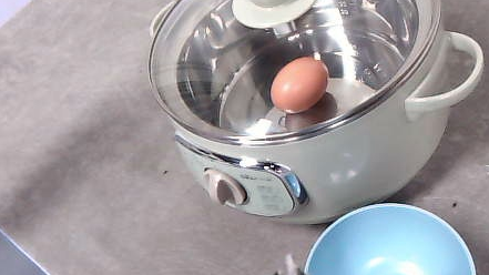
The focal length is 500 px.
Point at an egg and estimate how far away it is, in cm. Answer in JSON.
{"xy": [299, 83], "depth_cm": 43.7}
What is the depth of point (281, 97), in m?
0.443
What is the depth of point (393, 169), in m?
0.390
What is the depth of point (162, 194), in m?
0.524
